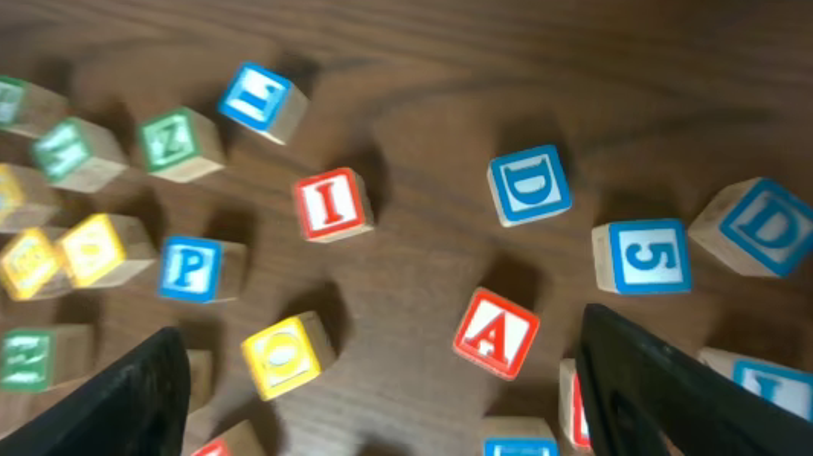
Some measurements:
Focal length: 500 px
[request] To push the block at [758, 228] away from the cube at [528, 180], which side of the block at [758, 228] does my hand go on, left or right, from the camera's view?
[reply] Left.
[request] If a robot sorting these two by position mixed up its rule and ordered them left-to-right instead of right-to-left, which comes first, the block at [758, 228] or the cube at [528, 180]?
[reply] The cube.
